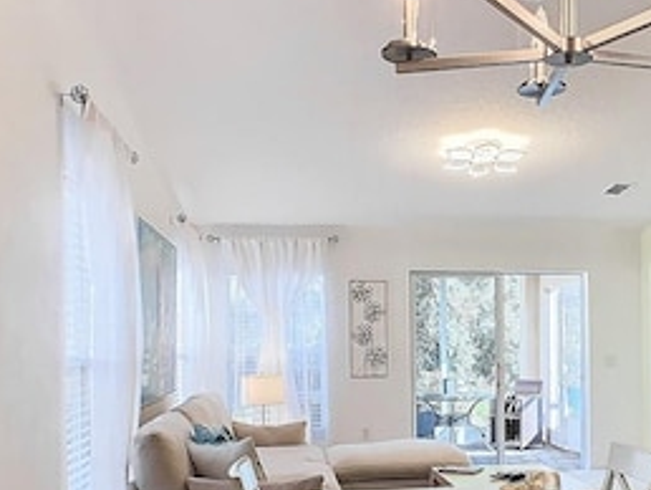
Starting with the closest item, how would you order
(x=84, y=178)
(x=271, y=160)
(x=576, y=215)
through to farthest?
(x=84, y=178) < (x=271, y=160) < (x=576, y=215)

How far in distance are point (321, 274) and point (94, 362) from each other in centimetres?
418

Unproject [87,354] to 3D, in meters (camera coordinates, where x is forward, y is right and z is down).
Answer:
(3.72, -1.00, 0.48)

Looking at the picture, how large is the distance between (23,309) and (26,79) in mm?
777

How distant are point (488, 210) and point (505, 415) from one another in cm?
213

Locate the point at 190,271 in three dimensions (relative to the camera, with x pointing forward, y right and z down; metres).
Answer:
(7.04, -1.07, 0.24)

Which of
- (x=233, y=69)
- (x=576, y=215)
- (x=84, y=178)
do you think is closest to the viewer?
(x=84, y=178)

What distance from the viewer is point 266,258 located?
25.6 feet

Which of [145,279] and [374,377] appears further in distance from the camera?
[374,377]

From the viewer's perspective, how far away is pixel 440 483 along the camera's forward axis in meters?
4.84

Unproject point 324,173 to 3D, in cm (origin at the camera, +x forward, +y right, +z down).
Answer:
(632, 1, -50)

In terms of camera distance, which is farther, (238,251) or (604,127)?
(238,251)

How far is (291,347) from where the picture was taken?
303 inches

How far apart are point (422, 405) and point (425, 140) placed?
317 centimetres

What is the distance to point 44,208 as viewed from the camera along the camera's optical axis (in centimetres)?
313

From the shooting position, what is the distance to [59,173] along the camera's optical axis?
3365 mm

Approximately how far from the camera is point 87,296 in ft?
12.3

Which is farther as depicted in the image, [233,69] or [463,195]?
[463,195]

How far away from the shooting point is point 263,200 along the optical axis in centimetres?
708

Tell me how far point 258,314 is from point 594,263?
318 cm

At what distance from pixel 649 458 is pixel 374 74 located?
266cm

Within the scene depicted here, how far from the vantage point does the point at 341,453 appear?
5.60 m

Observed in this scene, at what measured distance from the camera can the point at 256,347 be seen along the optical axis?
25.4 feet
